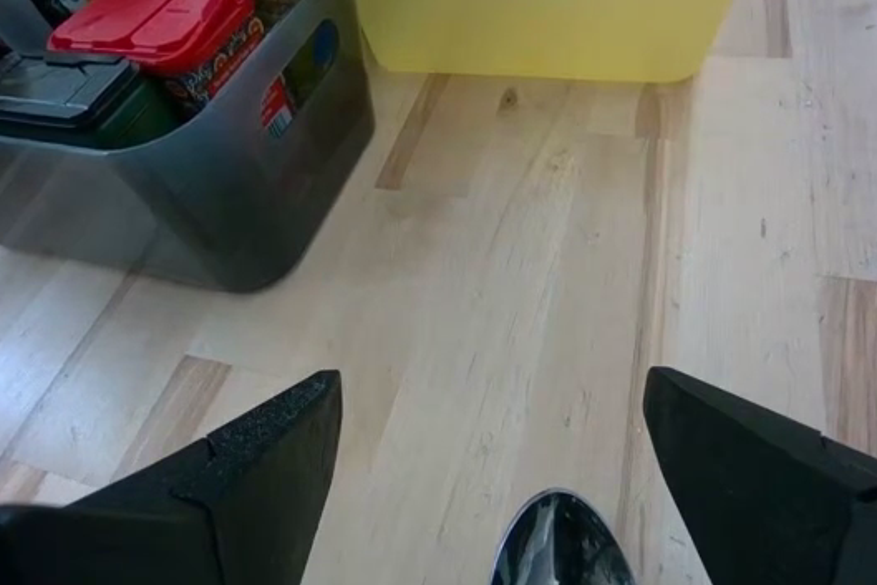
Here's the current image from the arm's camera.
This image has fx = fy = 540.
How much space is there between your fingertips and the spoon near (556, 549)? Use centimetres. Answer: 4.9 cm
